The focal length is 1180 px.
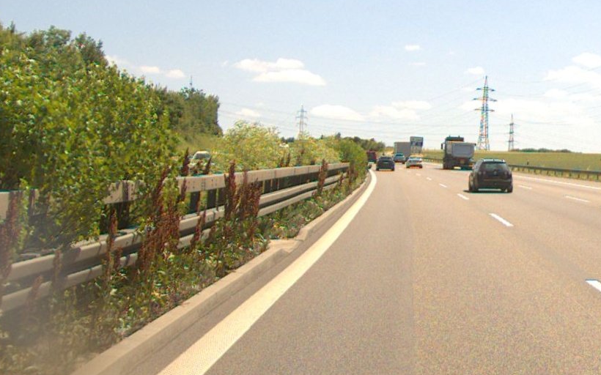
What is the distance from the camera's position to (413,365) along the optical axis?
29.2 feet

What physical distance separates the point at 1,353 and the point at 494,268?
10505mm

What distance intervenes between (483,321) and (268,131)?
69.7ft

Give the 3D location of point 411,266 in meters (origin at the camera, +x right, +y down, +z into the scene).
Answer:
(1.63, 1.11, 17.39)

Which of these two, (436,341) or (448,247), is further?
(448,247)

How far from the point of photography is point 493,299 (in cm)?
1322

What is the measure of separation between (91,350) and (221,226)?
6.40 meters

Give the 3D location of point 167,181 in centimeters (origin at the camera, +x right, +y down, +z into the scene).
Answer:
(-122, -6, 1127)

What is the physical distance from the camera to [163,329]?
32.4 feet

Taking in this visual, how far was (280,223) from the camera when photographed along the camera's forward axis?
75.4 feet

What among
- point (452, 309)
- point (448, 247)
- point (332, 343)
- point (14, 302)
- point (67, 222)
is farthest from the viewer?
point (448, 247)

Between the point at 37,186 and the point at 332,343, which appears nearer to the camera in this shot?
the point at 37,186

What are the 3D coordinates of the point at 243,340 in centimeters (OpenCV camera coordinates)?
(-47, 123, 1017)

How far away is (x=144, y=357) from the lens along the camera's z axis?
905 cm

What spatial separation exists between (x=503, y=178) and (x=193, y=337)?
4157cm

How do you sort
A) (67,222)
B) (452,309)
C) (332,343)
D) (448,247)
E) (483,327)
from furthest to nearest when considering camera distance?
(448,247) > (452,309) > (483,327) > (332,343) > (67,222)

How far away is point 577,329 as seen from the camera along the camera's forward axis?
10.7 metres

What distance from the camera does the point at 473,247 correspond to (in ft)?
68.1

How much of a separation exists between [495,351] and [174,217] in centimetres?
346

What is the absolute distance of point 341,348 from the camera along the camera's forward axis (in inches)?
383

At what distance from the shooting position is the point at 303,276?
15.9 metres

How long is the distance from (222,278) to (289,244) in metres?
7.34
